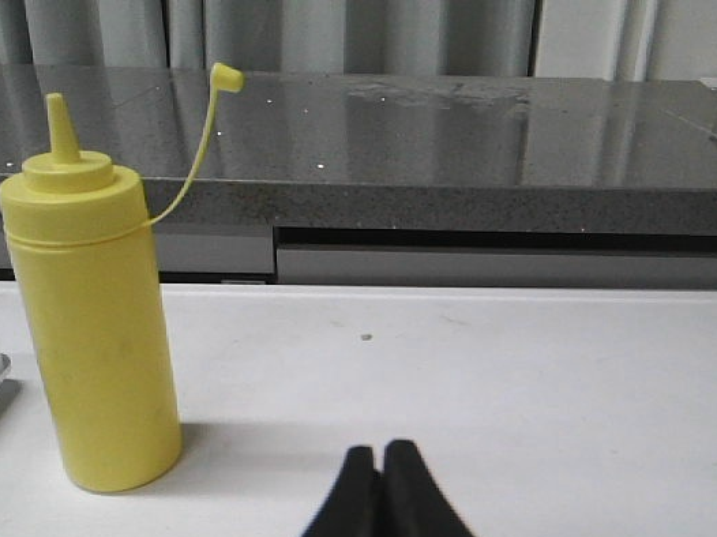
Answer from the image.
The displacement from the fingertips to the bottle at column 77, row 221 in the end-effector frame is 135 mm to the left, 5 mm up and 188 mm forward.
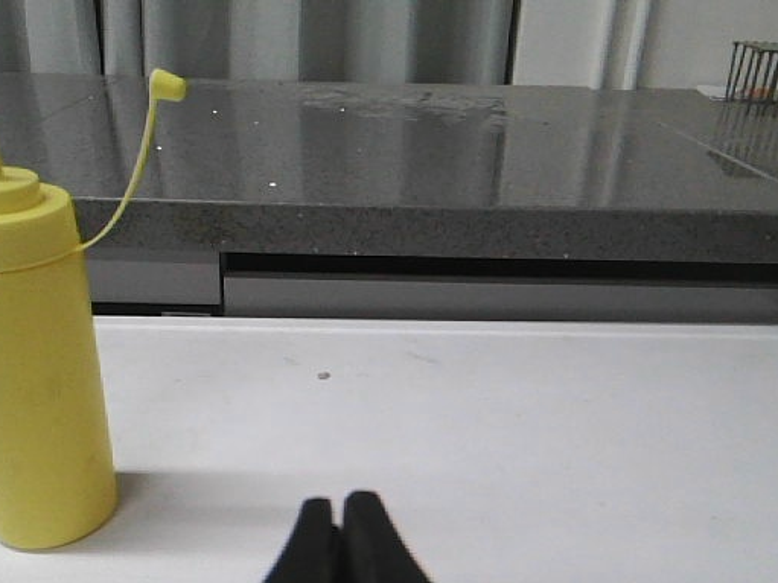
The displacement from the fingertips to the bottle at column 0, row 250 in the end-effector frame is 135 mm to the left, 4 mm up and 187 mm forward.
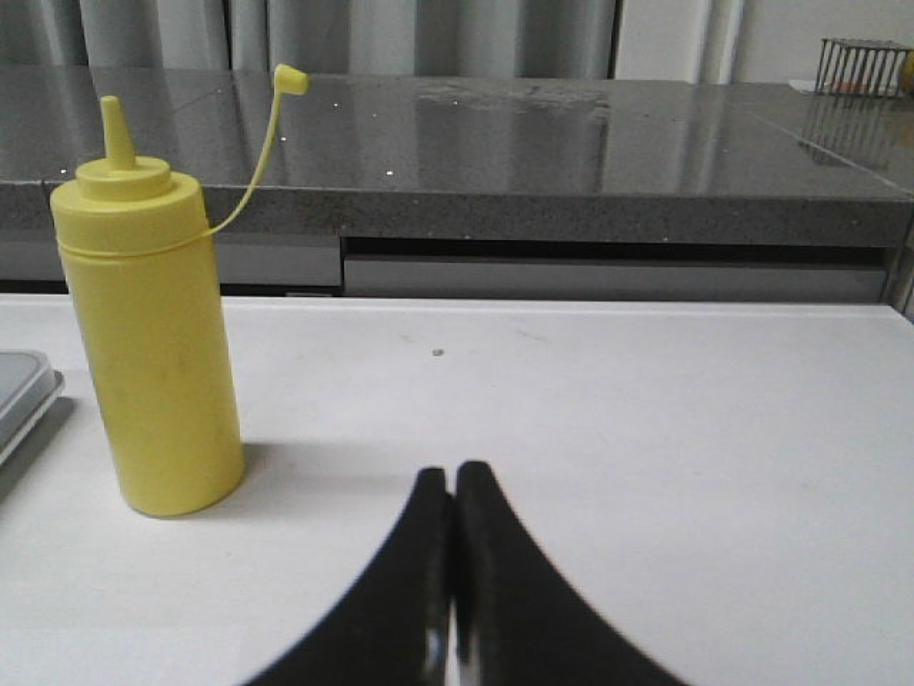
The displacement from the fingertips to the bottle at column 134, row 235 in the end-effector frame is 135 mm to the left, 4 mm up and 187 mm forward.
